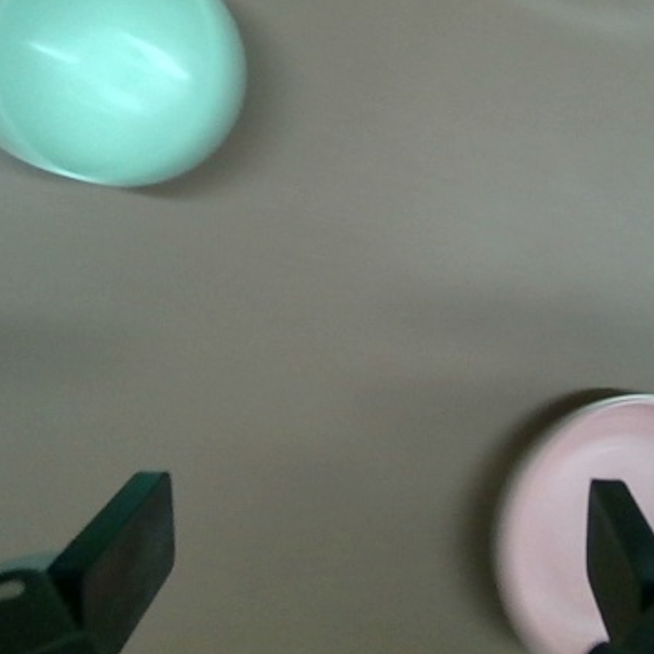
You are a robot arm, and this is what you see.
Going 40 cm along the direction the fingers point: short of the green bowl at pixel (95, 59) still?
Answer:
nope
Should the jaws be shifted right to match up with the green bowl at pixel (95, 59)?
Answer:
nope
